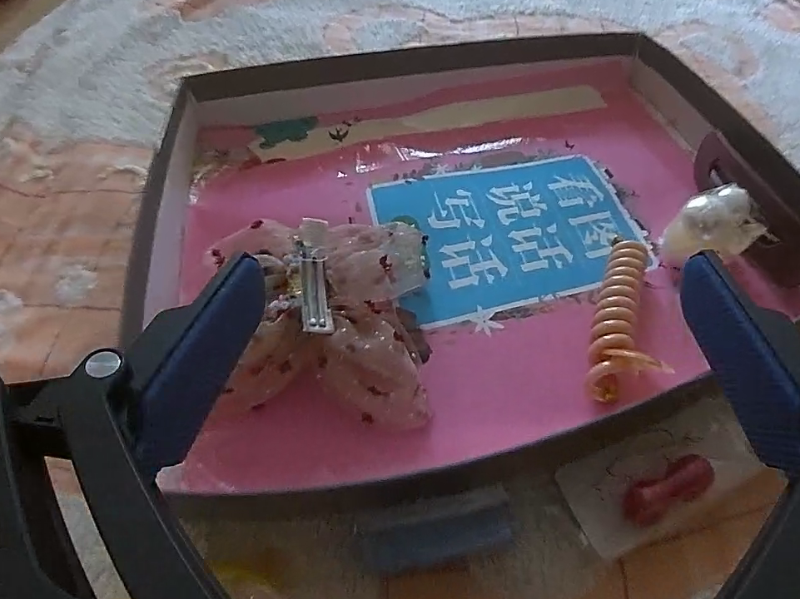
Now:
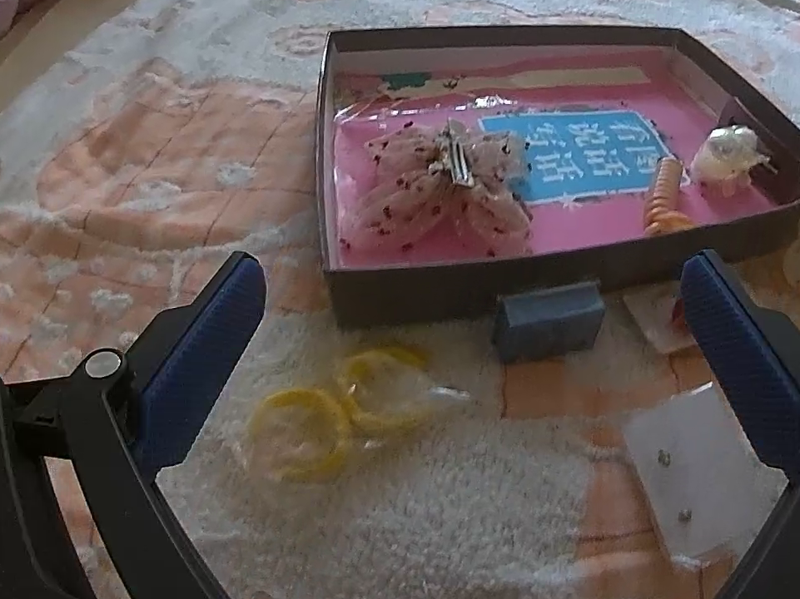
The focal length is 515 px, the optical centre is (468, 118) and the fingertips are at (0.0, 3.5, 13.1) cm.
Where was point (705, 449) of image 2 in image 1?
out of view
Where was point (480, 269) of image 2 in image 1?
[331, 492]
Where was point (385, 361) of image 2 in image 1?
[223, 586]
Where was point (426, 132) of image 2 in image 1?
[278, 239]
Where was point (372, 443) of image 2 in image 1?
out of view
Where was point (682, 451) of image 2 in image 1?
out of view
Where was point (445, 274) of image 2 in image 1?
[286, 496]
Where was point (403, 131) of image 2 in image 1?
[251, 233]
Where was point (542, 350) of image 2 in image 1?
[433, 570]
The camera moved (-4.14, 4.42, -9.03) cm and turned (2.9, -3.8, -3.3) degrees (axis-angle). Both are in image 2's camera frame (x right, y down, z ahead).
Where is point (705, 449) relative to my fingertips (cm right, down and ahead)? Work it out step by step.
In image 1: out of view, so can't triangulate
Depth by eye: about 14.4 cm
Right of the camera: about 8.6 cm
Down from the camera: about 12.1 cm
From the fingertips = (right, down, depth) - fingertips = (8.6, 12.1, 14.4) - (0.0, 3.5, 13.1) = (8.6, 8.6, 1.3) cm
Between the fingers? no
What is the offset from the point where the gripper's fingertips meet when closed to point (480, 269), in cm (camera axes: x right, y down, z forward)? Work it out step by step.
In image 1: (331, 492)
Lens distortion: too large to triangulate
Depth by eye: about 19.4 cm
Right of the camera: about 0.5 cm
Down from the camera: about 5.9 cm
From the fingertips = (right, down, depth) - fingertips = (0.5, 5.9, 19.4) - (0.0, 3.5, 13.1) = (0.5, 2.4, 6.3) cm
Between the fingers? no
